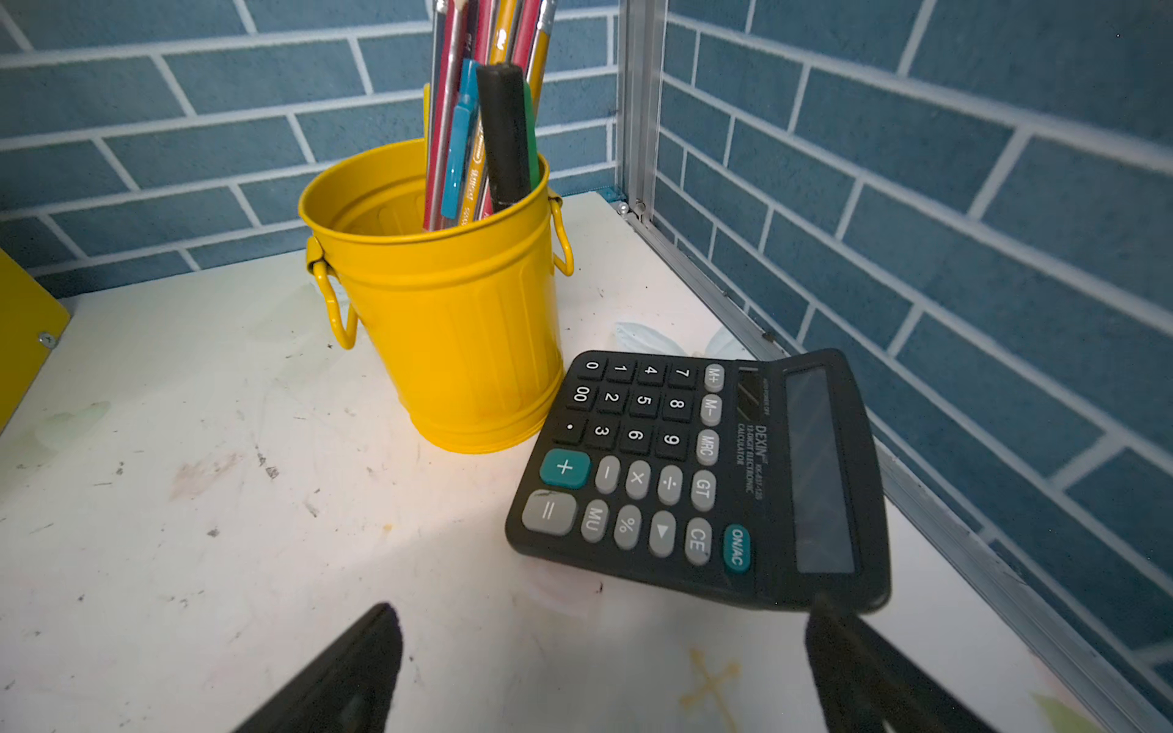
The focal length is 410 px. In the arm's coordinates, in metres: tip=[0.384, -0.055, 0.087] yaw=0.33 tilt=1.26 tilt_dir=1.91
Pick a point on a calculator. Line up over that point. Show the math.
Calculator: pixel (692, 475)
Spot straight below the gripper: (598, 697)
Gap right in the picture ≈ 0.042 m
Gap up in the picture ≈ 0.071 m
Picture right, in the arm's axes = (cos(yaw), sin(yaw)) = (cos(0.33), sin(0.33)) = (0.946, 0.324)
Picture up, in the arm's axes = (-sin(yaw), cos(yaw)) = (-0.324, 0.946)
Move = gap right × picture right + gap up × picture up = 0.042 × (0.946, 0.324) + 0.071 × (-0.324, 0.946) = (0.017, 0.081) m
Target = tip + move = (0.384, -0.055) + (0.017, 0.081) = (0.401, 0.026) m
Distance to move = √(0.017² + 0.081²) = 0.083 m
Lined up before moving (within 0.02 m)? 0.083 ≥ 0.02, so no
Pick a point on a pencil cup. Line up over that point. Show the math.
Pencil cup: pixel (445, 304)
Spot straight below the gripper: (598, 697)
Gap right in the picture ≈ -0.057 m
Gap up in the picture ≈ 0.102 m
Picture right, in the arm's axes = (cos(yaw), sin(yaw)) = (cos(0.33), sin(0.33)) = (0.946, 0.324)
Picture up, in the arm's axes = (-sin(yaw), cos(yaw)) = (-0.324, 0.946)
Move = gap right × picture right + gap up × picture up = -0.057 × (0.946, 0.324) + 0.102 × (-0.324, 0.946) = (-0.087, 0.078) m
Target = tip + move = (0.384, -0.055) + (-0.087, 0.078) = (0.297, 0.023) m
Distance to move = √((-0.087)² + 0.078²) = 0.117 m
Lined up before moving (within 0.02 m)? 0.117 ≥ 0.02, so no
